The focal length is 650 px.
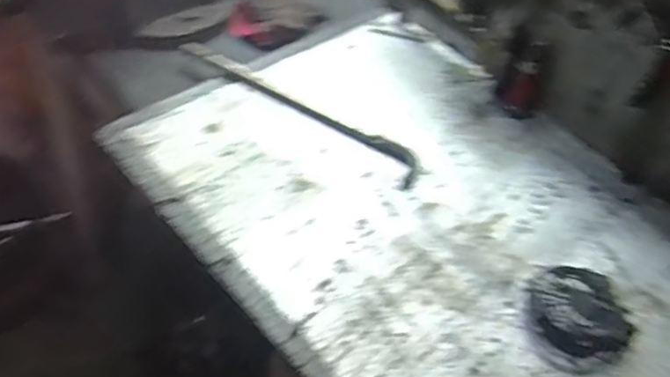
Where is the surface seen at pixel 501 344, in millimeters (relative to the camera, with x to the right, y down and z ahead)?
(196, 184, 765)

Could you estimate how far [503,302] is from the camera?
81.0 cm

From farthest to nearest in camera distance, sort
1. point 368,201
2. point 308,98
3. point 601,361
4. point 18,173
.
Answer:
point 18,173 → point 308,98 → point 368,201 → point 601,361

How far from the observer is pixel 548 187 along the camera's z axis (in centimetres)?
95.1

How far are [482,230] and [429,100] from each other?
0.276 m

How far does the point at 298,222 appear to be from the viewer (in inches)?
34.03

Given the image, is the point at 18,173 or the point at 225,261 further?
the point at 18,173

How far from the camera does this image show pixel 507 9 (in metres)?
0.977

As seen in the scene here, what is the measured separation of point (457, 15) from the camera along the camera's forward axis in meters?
1.143

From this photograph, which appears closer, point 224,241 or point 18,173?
point 224,241

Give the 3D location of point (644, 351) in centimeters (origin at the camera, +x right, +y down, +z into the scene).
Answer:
(37.0, 19.5, 77.6)

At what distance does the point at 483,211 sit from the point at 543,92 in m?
0.246

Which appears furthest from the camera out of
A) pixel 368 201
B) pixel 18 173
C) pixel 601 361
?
pixel 18 173

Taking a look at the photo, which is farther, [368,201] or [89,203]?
[89,203]

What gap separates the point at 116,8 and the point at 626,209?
836mm

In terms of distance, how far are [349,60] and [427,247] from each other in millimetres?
401

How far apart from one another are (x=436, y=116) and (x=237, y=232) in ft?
1.267

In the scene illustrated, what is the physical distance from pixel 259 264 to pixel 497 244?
1.040ft

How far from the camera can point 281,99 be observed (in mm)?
1024

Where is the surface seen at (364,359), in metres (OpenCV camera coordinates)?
(0.033, 0.195, 0.744)

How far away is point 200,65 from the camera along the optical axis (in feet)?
3.546

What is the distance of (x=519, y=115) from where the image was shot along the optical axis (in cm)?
106.1

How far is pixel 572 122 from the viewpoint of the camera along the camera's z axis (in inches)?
40.10
